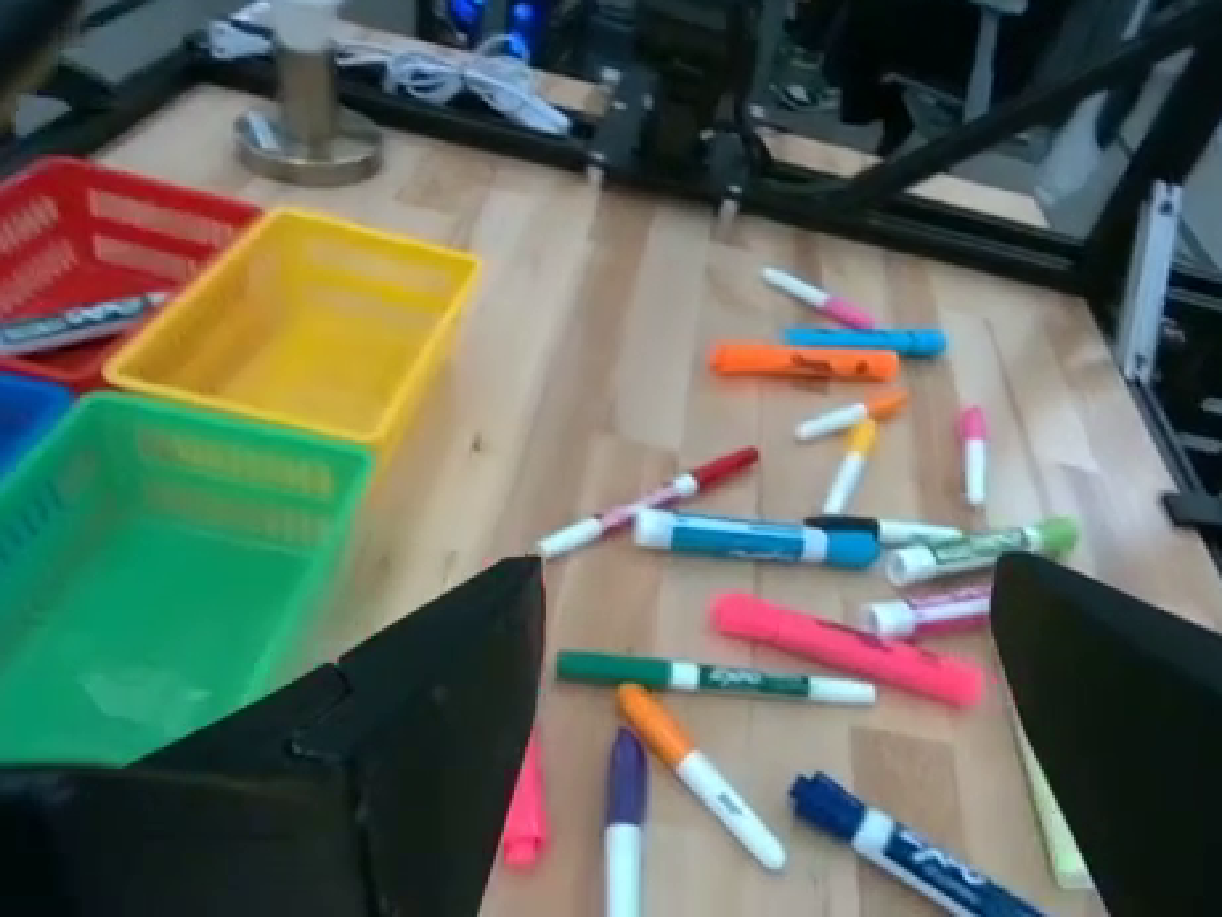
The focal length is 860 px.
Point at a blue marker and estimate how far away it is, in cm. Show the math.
Location: (669, 531)
Edges: (633, 527), (879, 553)
Apparent size = √((879 - 633)² + (553 - 527)²) = 247 px
Real size ≈ 12.2 cm
Distance from the camera = focal length · real size / apparent size = 860 · 12.2 / 247 = 42.5 cm
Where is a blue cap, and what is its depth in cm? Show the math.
Location: (820, 799)
Edges: (794, 786), (861, 824)
Apparent size = √((861 - 794)² + (824 - 786)²) = 77 px
Real size ≈ 2.8 cm
Distance from the camera = focal length · real size / apparent size = 860 · 2.8 / 77 = 31.3 cm
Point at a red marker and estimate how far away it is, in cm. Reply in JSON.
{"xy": [709, 475], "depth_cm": 44.3}
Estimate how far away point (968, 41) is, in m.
2.088
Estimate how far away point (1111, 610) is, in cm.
8.6
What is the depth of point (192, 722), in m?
0.301
